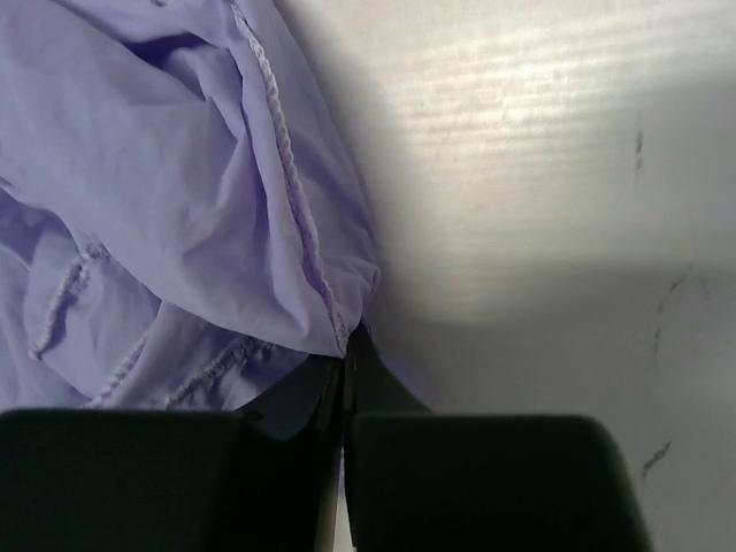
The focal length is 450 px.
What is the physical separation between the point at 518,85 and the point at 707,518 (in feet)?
0.393

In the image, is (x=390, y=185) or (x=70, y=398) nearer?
(x=390, y=185)

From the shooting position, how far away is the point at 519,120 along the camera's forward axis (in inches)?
4.34

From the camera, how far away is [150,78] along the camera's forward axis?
12.1cm

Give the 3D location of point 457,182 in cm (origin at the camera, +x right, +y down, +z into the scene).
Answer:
(2.4, -2.7, 12.2)

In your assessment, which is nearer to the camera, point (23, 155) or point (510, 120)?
point (510, 120)

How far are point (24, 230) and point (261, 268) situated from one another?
101 mm

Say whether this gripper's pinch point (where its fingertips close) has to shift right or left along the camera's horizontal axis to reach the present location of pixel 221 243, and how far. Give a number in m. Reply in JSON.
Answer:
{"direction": "left", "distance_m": 0.031}

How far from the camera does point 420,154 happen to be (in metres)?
0.125

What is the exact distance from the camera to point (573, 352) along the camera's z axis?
120 mm

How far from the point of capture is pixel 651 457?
11.7cm

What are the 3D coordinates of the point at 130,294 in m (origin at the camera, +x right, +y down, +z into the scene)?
(-0.073, 0.004, 0.137)

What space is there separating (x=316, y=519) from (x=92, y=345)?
108 mm

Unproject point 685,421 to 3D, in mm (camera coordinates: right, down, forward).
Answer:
(79, 35, 111)

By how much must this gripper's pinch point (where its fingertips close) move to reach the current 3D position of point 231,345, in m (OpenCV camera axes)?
(-0.033, 0.001, -0.020)

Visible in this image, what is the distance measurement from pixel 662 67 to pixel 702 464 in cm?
9.5

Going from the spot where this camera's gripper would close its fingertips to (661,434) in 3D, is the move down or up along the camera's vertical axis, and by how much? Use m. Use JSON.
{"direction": "down", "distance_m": 0.022}

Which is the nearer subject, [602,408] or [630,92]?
[630,92]

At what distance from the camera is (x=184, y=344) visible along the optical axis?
5.03 inches

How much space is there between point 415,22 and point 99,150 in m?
0.091

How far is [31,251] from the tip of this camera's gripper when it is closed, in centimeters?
11.4

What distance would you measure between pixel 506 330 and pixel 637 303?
3.3 centimetres

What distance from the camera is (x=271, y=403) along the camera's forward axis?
8.2cm

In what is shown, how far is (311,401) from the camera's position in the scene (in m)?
0.082

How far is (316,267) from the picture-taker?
0.369 ft

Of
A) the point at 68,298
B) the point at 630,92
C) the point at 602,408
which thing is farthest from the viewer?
the point at 68,298

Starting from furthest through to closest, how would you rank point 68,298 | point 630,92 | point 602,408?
1. point 68,298
2. point 602,408
3. point 630,92
